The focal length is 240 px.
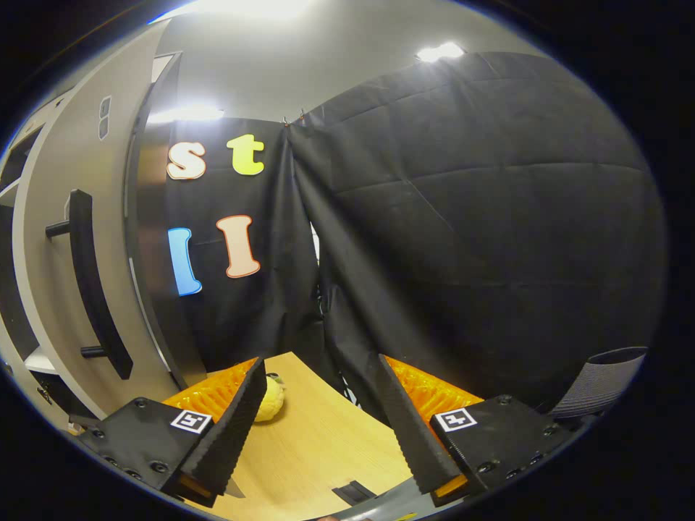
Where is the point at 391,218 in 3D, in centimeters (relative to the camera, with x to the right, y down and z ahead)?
(15.1, -16.2, 76.2)

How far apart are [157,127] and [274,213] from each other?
2.859 feet

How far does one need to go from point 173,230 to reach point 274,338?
2.567 feet

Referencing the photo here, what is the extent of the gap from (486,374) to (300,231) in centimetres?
107.1

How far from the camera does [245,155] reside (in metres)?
1.002

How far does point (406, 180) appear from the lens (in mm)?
703

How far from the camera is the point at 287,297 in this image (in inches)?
45.04

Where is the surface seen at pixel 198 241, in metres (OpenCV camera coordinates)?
(-0.629, -0.098, 0.833)

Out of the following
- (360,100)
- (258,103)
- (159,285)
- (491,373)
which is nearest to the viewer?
(159,285)

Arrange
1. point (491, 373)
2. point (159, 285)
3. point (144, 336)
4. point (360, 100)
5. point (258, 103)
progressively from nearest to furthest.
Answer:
point (144, 336), point (159, 285), point (491, 373), point (360, 100), point (258, 103)

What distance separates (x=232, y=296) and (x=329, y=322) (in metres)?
0.492

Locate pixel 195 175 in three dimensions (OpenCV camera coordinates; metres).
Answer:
(-0.670, -0.448, 0.812)

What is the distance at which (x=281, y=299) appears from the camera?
3.753ft

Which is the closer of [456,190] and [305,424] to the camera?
[305,424]

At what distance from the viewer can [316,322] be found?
1152 millimetres

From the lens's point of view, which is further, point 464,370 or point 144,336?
point 464,370

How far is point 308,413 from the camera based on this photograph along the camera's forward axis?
512 millimetres

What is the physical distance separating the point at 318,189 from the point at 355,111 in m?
0.463

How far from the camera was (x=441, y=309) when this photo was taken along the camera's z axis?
0.689 metres

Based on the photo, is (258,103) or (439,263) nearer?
(439,263)

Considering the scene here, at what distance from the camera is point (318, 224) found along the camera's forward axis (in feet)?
3.515

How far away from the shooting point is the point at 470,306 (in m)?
0.611

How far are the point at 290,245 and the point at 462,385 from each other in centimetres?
104.7
